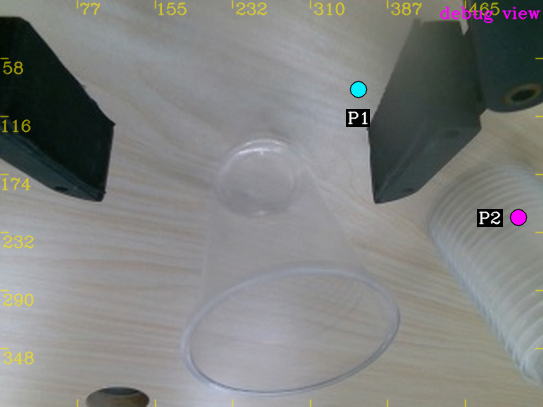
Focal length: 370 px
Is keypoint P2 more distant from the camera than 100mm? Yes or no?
yes

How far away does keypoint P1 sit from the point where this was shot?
167mm

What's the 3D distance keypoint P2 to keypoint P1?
99mm

